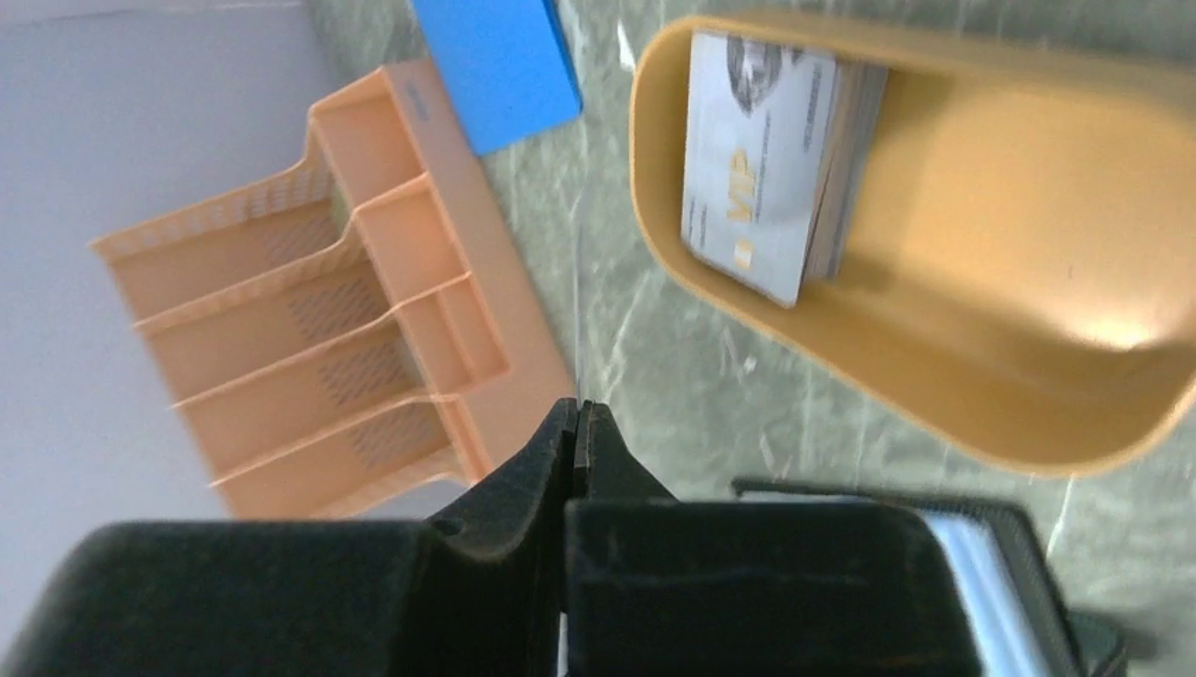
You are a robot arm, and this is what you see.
### Next: overall length of the silvery credit card at pixel (x=762, y=85). Report lengths in cm. Number only.
8

### Estimate the distance between the camera and the silvery credit card at pixel (x=762, y=85). Report lengths in cm. Number only.
20

### dist the silvery credit card at pixel (x=762, y=85) to the card holder at pixel (x=1082, y=642) in cm? Number only.
23

